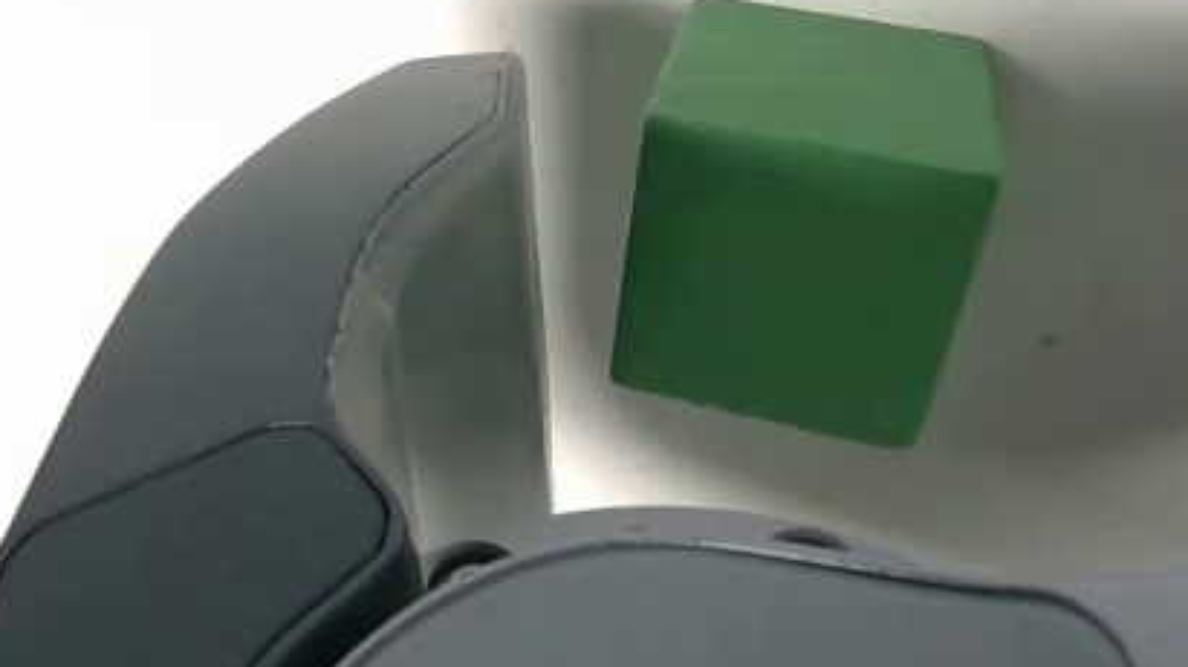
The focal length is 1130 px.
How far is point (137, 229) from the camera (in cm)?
21.3
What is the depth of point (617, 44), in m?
0.167
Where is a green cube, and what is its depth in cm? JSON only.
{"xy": [819, 174], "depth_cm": 12.5}
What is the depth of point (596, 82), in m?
0.171
